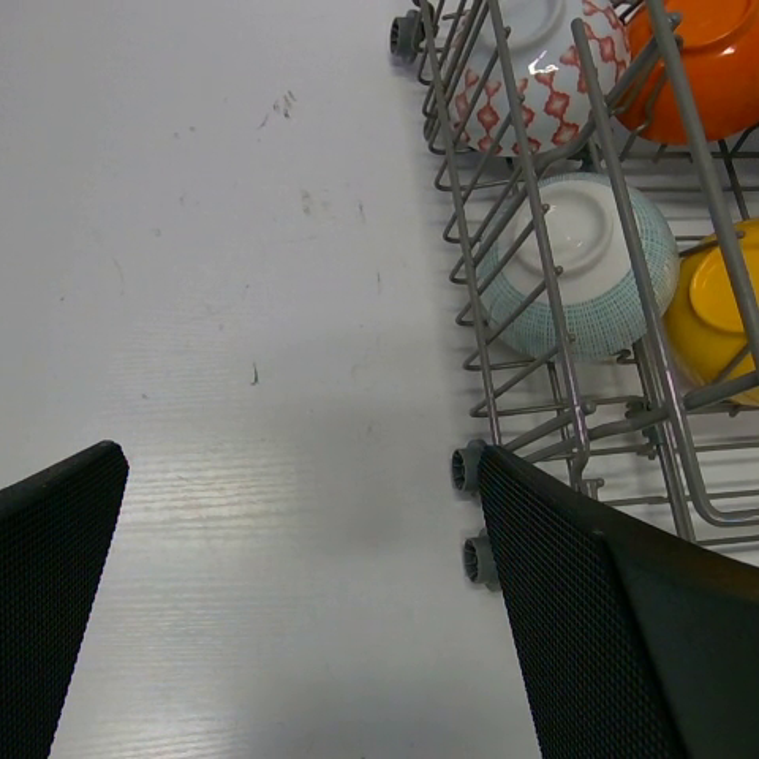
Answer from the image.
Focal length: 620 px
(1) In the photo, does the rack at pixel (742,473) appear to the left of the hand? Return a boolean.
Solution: false
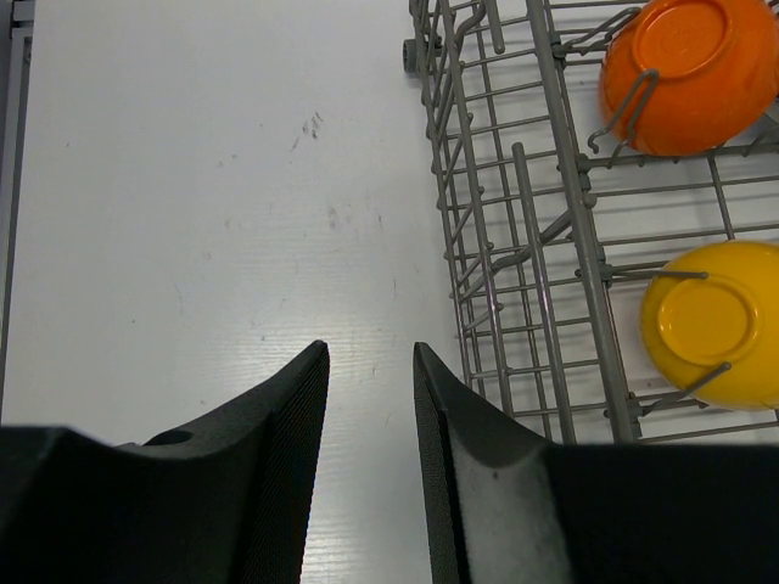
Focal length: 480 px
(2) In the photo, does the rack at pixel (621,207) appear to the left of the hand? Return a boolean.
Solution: false
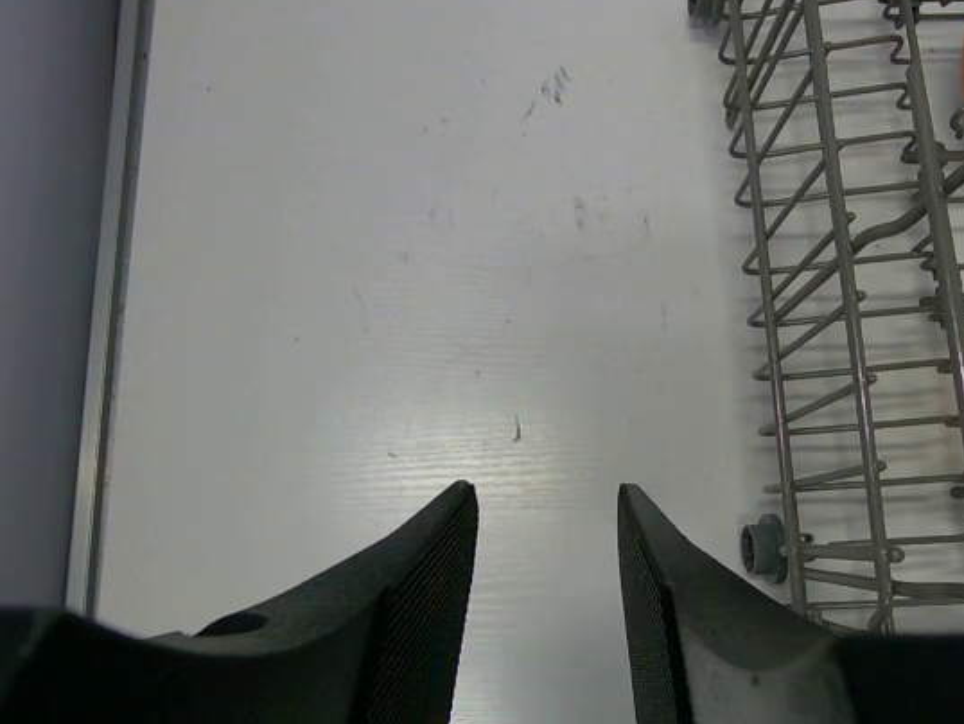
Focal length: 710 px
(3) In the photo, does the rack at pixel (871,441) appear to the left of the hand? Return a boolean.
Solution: false
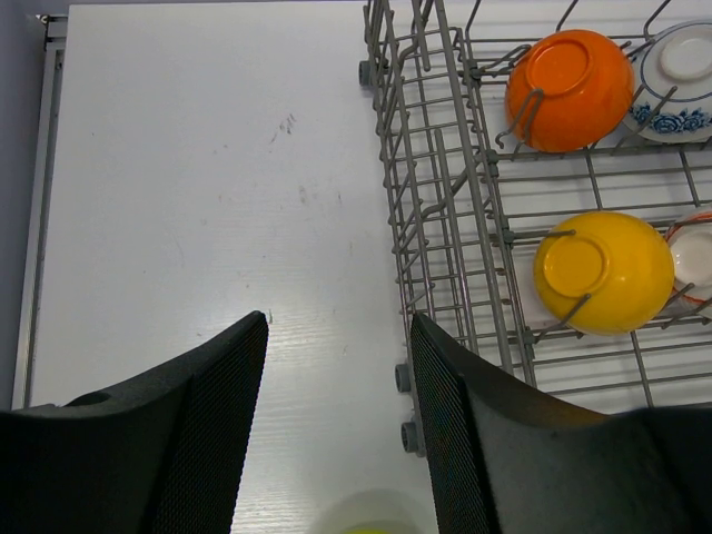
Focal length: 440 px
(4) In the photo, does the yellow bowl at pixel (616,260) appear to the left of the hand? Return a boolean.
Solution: false
